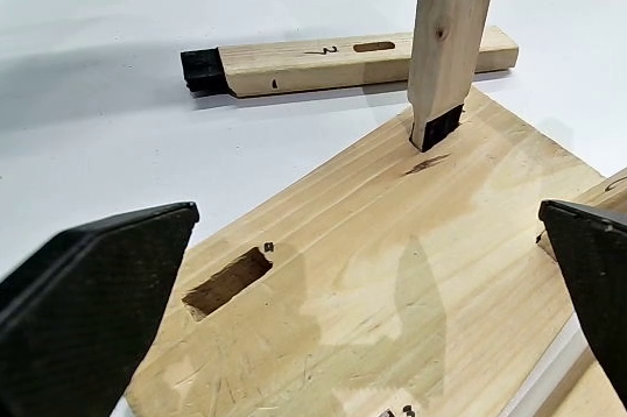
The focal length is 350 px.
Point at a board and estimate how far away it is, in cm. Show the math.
Position in the image: (442, 267)
Edges: (241, 218), (506, 404)
Size in the image = √((506 − 241)² + (404 − 218)²) = 324 px
Real size ≈ 14.4 cm
Depth = focal length × real size ÷ size in the image = 350 × 14.4 ÷ 324 = 15.6 cm
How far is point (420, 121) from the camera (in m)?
0.200
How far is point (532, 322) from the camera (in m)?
0.156
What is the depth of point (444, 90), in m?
0.189
